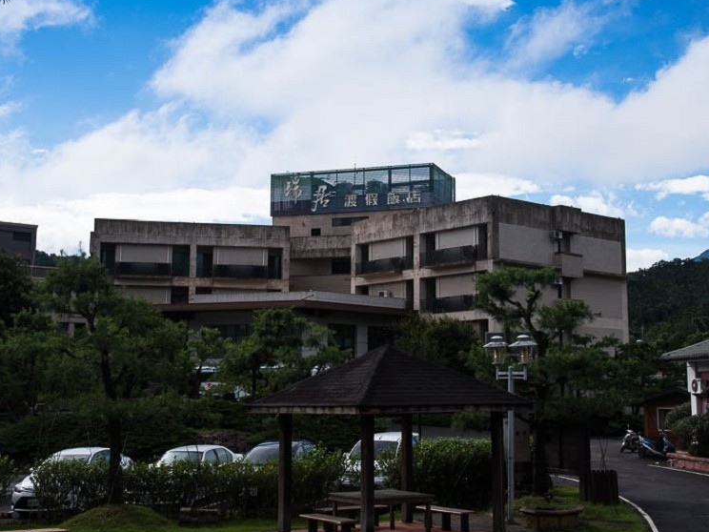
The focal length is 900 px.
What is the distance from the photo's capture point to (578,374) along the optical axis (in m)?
19.9

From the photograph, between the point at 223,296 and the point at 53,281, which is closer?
the point at 53,281

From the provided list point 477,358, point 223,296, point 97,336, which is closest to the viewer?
point 97,336

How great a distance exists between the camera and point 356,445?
24.7 meters

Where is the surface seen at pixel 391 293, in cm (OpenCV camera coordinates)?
(217, 160, 5304)

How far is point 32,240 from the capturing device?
7682cm

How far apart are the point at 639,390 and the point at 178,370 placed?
1046 centimetres

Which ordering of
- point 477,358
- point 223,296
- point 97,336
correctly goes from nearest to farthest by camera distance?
1. point 97,336
2. point 477,358
3. point 223,296

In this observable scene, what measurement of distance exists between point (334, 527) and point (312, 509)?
318cm

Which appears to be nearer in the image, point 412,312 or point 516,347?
point 516,347

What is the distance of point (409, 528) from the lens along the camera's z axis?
16.6 metres

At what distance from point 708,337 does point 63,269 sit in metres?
39.8

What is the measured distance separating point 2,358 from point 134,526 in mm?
4365

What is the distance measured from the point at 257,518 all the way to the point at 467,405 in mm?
5857

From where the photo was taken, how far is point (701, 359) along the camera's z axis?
1154 inches

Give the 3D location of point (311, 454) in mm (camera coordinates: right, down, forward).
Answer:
(-943, 4110, 19803)

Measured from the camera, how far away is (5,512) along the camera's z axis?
766 inches

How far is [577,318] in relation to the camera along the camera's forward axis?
20717 millimetres

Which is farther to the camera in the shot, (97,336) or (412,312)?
(412,312)

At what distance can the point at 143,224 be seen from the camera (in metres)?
54.9

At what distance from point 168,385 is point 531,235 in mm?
33228

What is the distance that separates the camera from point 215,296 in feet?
164

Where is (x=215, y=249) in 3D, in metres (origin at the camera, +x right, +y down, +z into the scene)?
(-8.58, -1.04, 55.90)
